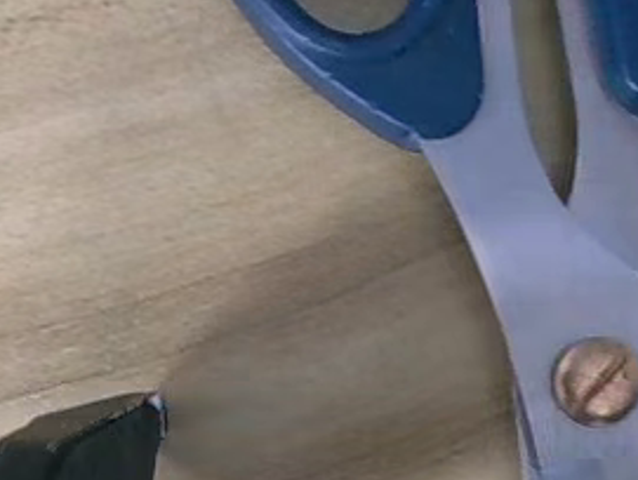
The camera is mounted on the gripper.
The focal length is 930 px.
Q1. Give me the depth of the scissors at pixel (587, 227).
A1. It's about 9.9 centimetres away.

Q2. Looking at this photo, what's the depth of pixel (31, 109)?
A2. It's 11.1 centimetres away.

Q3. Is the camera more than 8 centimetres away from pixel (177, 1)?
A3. Yes

